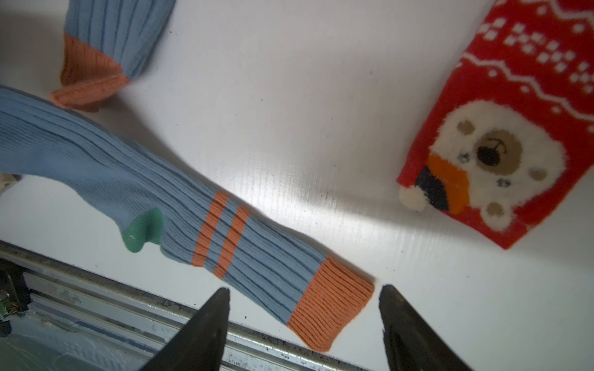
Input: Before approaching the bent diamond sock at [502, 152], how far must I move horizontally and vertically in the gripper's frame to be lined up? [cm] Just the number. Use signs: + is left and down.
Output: -10, -5
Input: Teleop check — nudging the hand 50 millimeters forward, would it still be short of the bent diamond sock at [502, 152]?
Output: no
